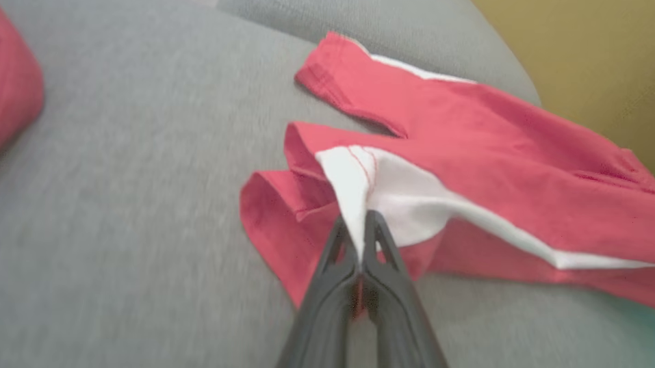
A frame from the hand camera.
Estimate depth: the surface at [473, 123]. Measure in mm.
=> ~225 millimeters
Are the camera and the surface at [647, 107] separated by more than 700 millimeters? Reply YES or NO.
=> NO
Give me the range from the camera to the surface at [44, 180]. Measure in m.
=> ~0.125 meters
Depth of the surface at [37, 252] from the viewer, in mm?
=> ~109 millimeters
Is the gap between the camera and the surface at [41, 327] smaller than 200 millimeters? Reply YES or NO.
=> YES
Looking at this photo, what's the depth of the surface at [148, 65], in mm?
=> ~188 millimeters
